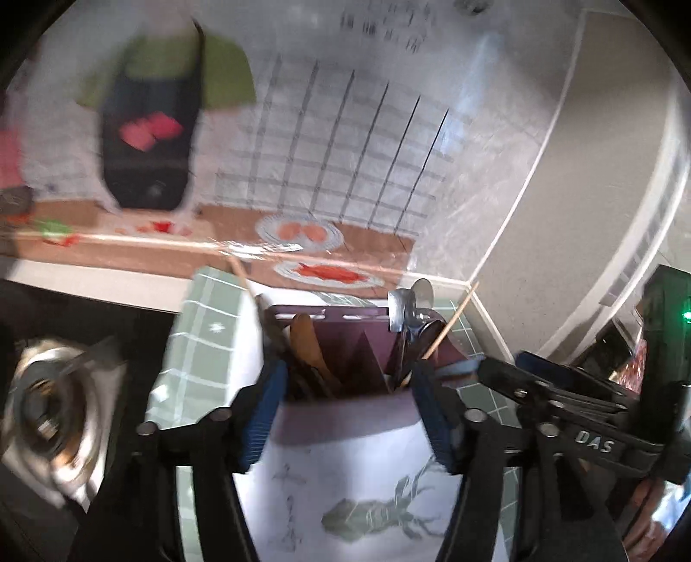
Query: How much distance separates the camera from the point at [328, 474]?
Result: 21.7 centimeters
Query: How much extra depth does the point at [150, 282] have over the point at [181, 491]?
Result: 16.5 centimeters
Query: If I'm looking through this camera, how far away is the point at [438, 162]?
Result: 30.2 centimeters
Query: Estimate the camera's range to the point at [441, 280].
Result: 44.2 centimeters
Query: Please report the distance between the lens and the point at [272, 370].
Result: 10.2 centimeters
